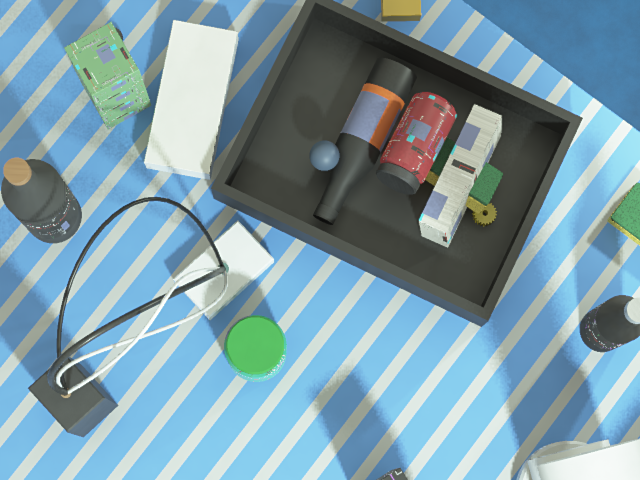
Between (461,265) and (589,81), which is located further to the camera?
(589,81)

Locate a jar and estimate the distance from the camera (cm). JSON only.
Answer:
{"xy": [255, 348], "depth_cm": 201.3}

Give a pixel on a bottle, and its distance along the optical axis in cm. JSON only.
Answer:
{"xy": [611, 324], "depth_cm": 197.1}

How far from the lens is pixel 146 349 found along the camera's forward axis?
2114 millimetres

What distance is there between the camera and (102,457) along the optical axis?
2.09 m

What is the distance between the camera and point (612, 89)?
2.99 metres

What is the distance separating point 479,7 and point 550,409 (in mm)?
1117

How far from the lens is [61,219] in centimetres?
201.9

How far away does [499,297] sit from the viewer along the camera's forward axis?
2060 mm

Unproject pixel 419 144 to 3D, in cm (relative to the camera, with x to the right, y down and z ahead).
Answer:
(12.9, -12.3, 205.3)

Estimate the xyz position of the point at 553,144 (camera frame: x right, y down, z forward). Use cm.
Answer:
(31.9, -13.0, 216.8)

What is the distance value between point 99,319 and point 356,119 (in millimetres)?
434

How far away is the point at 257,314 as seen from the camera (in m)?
2.12

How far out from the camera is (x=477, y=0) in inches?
118.57

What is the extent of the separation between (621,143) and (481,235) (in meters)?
0.23

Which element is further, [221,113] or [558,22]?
[558,22]

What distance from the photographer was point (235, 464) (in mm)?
2092

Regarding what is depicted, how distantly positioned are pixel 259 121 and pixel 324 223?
0.534 ft
